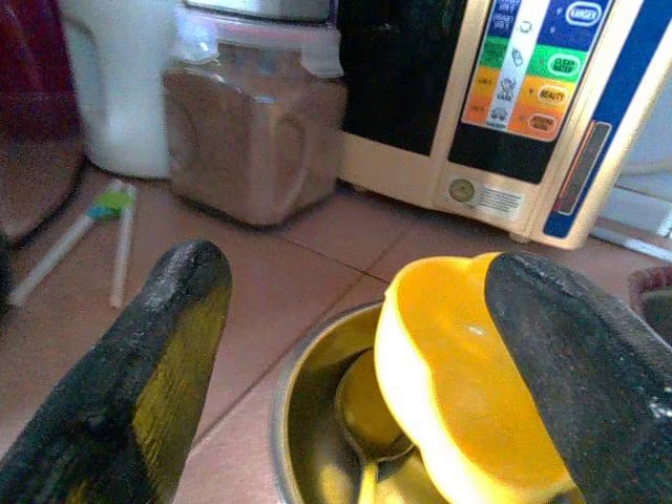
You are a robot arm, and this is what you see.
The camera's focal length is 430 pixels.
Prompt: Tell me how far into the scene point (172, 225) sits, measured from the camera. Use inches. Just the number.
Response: 12.3

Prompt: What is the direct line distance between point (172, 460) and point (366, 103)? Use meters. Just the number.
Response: 0.320

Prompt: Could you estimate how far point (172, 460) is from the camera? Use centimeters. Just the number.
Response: 6.9

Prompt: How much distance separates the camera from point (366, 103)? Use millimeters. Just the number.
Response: 344

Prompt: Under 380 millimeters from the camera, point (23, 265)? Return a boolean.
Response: true

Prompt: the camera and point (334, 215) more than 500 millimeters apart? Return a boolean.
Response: false

